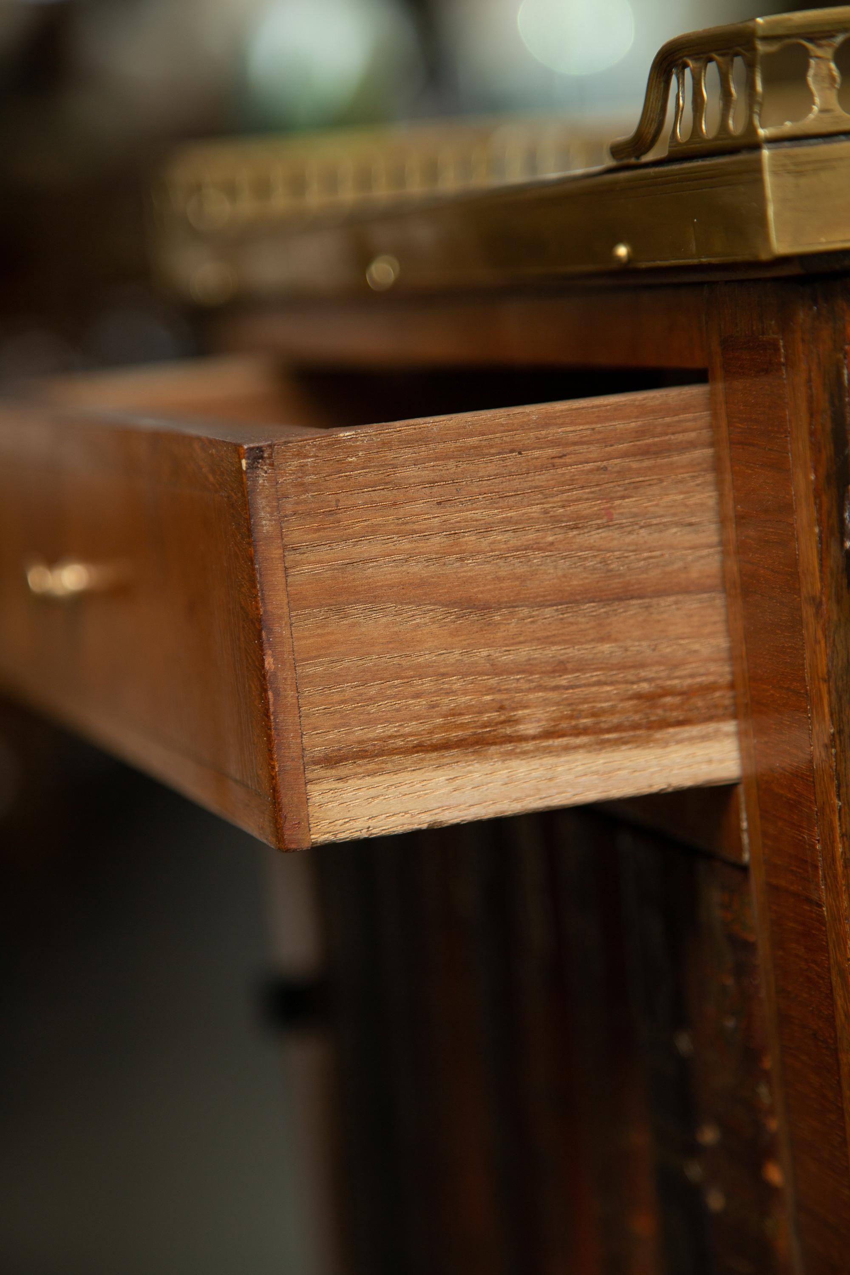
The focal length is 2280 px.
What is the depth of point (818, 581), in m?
0.363
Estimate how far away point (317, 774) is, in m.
0.366
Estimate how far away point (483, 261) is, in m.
0.432
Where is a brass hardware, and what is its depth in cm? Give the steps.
Pixel: (72, 579)
Edge pixels: (27, 582), (125, 576)
Apparent size = sqrt((125 - 27)**2 + (582 - 576)**2) = 98 px
Physical size ~ 2.0 cm
Depth = focal length * physical size / apparent size = 2280 * 2.0 / 98 = 46.5 cm
